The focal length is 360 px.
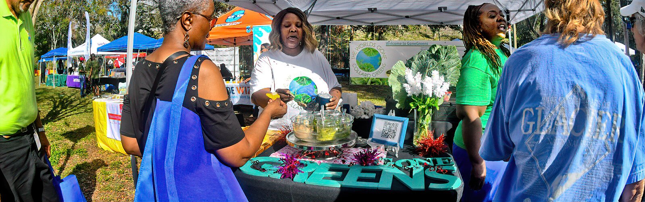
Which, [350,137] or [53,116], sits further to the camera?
[53,116]

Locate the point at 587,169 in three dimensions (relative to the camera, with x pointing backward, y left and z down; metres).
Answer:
(-1.02, -0.76, 0.19)

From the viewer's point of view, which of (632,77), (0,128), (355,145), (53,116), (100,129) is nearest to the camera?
(632,77)

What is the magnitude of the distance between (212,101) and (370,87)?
12205mm

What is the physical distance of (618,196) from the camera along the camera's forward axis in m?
1.03

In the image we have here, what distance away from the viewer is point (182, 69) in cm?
106

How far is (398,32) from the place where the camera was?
79.7 ft

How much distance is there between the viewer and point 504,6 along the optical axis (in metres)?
4.91

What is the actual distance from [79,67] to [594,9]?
16.3 meters

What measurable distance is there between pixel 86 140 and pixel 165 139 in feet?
18.8

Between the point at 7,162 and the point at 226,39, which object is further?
the point at 226,39

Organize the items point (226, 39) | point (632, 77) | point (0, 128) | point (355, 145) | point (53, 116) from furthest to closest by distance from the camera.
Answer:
1. point (226, 39)
2. point (53, 116)
3. point (355, 145)
4. point (0, 128)
5. point (632, 77)

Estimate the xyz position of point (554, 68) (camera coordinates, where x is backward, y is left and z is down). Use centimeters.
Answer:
(-103, -67, -9)

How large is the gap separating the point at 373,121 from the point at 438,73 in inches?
19.2

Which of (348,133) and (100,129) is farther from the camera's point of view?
(100,129)

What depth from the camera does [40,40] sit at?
37000 mm

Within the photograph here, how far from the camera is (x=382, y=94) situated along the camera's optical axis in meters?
11.4

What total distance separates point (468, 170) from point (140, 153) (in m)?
1.70

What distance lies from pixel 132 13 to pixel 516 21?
16.9ft

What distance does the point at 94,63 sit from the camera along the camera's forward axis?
40.2ft

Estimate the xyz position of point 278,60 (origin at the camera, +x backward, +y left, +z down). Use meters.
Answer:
(-2.84, 0.35, -0.32)

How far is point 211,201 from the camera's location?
1182 mm

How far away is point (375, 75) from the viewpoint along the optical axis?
9055 mm
